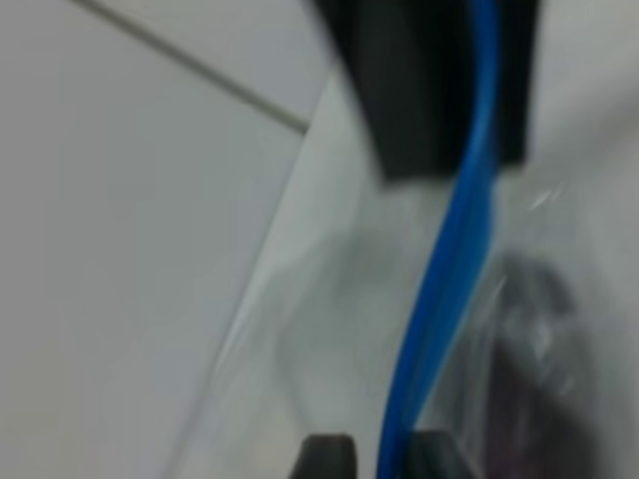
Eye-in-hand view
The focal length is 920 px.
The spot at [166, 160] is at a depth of 59 centimeters.
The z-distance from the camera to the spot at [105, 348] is 54 centimeters.
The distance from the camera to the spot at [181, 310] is 57 centimeters.
